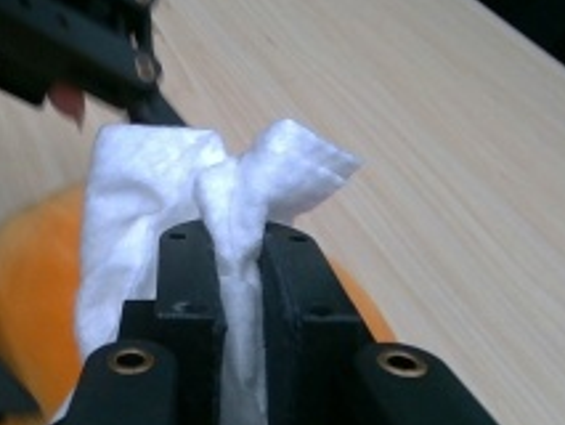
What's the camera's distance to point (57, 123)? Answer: 30.4 cm
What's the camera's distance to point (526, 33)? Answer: 155.6 cm
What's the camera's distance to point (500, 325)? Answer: 31.6 cm
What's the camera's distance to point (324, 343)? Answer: 7.4 cm
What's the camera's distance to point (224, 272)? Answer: 9.6 cm
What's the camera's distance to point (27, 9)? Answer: 13.1 cm
